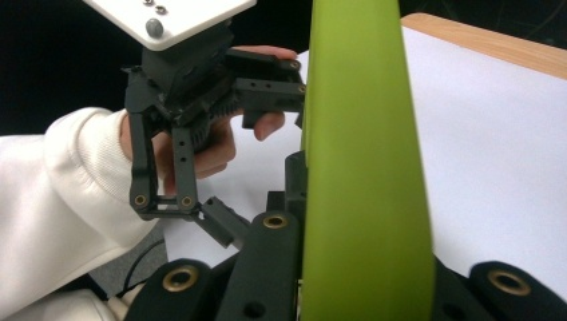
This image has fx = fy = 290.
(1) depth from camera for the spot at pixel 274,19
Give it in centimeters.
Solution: 110.1 centimeters
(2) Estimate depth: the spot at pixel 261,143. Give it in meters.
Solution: 0.400 meters
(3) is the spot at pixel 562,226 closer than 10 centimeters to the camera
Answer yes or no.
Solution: no
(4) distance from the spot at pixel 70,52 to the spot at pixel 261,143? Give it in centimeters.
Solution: 68.3 centimeters
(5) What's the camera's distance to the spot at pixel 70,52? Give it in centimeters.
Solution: 75.2 centimeters
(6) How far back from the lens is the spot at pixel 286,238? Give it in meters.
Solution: 0.067 meters
